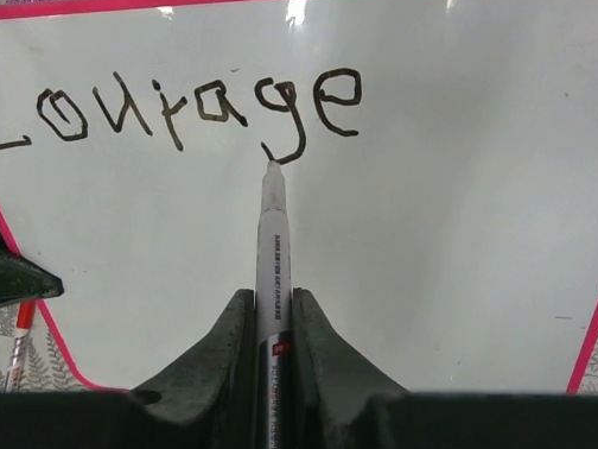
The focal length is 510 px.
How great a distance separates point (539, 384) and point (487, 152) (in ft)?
0.550

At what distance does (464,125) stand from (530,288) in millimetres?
105

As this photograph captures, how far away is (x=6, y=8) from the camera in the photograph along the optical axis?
0.229 metres

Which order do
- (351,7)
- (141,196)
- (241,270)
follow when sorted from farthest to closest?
1. (241,270)
2. (141,196)
3. (351,7)

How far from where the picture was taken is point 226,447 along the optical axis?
6.5 cm

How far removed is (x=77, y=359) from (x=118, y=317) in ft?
0.210

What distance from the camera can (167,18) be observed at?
22.3 cm

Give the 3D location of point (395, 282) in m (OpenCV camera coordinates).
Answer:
(0.054, 0.033, 0.291)

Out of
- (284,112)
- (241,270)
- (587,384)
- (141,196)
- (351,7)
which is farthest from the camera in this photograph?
(587,384)

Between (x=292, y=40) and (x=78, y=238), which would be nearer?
(x=292, y=40)

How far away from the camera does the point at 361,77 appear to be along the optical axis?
0.750 ft

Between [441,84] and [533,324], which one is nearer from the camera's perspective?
[441,84]

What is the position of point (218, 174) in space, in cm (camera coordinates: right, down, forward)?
(-4.2, -2.6, 26.5)

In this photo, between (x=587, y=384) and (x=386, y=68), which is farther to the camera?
(x=587, y=384)

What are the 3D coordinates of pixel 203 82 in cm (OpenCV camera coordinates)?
(-4.5, -6.6, 23.8)

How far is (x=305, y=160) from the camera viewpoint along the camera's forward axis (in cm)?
25.5

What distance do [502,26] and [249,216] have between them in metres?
0.148

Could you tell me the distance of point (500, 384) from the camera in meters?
0.327

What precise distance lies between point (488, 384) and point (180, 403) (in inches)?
11.89

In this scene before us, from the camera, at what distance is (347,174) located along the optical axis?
25.6 cm

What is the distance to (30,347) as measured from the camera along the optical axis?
42.5cm

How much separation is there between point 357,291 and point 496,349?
93 mm

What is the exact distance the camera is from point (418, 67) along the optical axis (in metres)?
0.224
